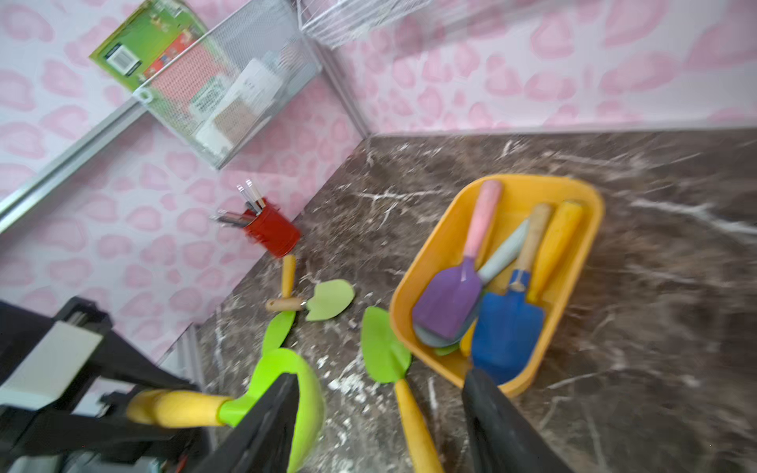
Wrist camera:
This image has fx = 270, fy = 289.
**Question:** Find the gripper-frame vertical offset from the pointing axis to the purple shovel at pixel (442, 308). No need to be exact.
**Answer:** down: 0.13 m

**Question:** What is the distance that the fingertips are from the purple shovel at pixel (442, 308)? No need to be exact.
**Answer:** 0.25 m

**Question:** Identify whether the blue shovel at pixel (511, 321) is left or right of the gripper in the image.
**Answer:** right

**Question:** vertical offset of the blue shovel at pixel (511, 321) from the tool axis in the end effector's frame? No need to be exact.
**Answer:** down: 0.11 m

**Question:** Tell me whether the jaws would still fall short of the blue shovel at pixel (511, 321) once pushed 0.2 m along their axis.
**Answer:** no

